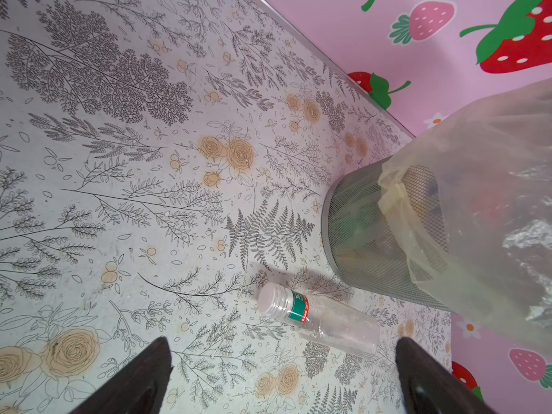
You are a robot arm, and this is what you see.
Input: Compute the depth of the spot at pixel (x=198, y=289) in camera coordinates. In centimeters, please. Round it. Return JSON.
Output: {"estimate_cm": 28}
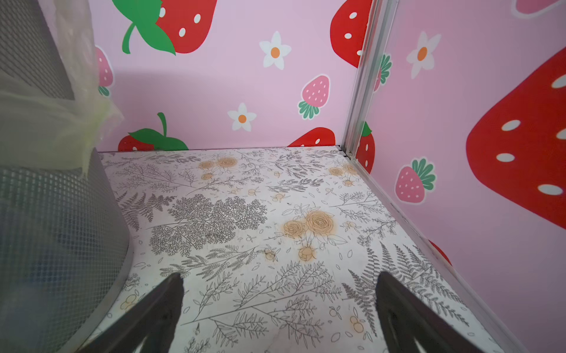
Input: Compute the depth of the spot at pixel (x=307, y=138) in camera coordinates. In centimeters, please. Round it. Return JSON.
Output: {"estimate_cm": 52}
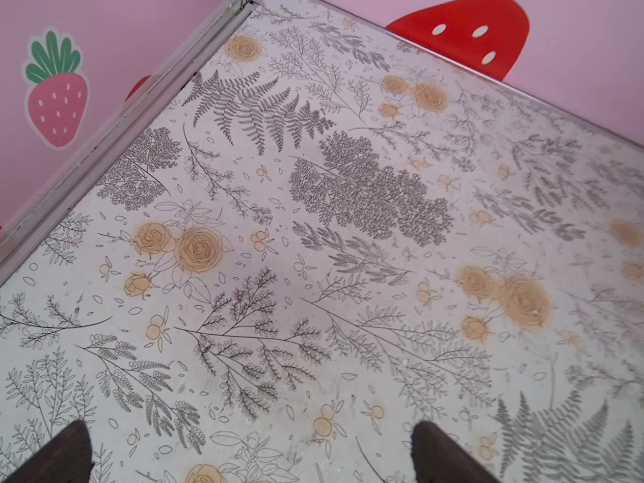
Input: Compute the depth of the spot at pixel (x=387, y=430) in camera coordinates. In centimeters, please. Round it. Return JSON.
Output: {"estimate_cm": 25}
